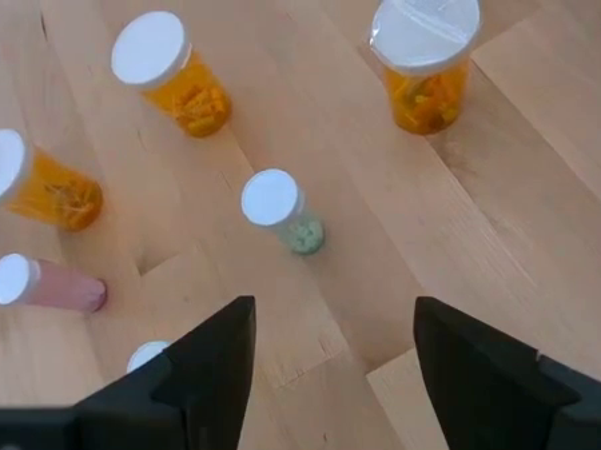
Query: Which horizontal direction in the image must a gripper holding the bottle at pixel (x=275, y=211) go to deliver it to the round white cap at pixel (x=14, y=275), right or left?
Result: left
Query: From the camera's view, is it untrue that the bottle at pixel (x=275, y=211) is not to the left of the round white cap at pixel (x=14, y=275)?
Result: no
